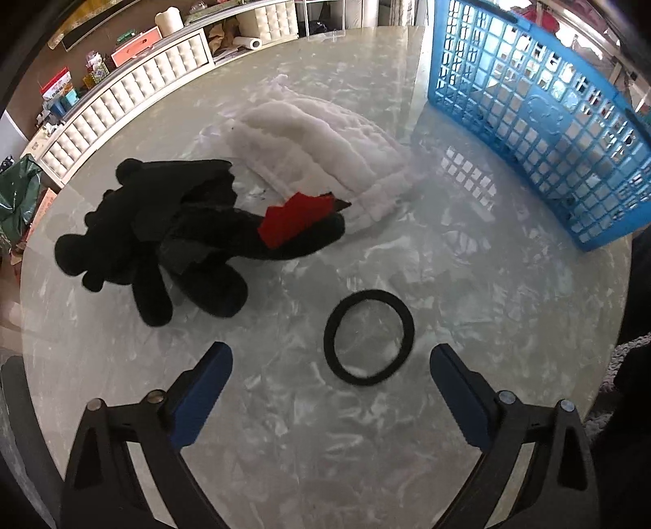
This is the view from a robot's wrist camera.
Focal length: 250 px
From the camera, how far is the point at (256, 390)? About 11.0 centimeters.
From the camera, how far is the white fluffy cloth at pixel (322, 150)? About 12.5 centimeters.
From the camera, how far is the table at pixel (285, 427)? About 10.3 centimeters.
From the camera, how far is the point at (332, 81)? About 20.0 centimeters.
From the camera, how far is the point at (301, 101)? About 15.1 centimeters.
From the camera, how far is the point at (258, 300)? About 12.5 centimeters.
